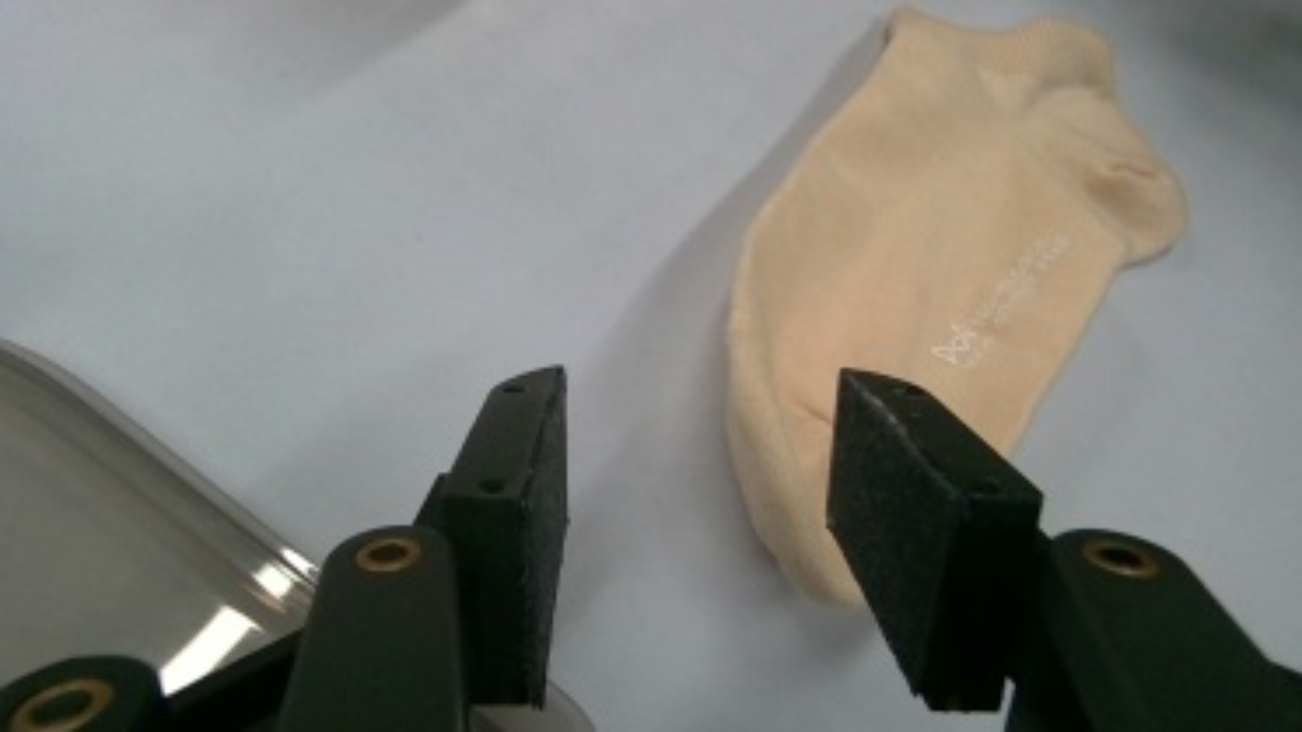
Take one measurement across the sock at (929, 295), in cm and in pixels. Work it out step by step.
Real size ~ 7.4 cm
Edges: (785, 182), (1044, 385)
Apparent size = sqrt((1044 - 785)**2 + (385 - 182)**2) = 329 px
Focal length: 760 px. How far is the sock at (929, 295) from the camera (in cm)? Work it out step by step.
Distance from the camera = focal length * real size / apparent size = 760 * 7.4 / 329 = 17.1 cm
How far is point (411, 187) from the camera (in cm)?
15.6
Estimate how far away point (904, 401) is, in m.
0.093
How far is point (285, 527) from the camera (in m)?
0.124
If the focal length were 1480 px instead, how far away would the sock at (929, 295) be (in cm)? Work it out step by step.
Distance from the camera = focal length * real size / apparent size = 1480 * 7.4 / 329 = 33.3 cm
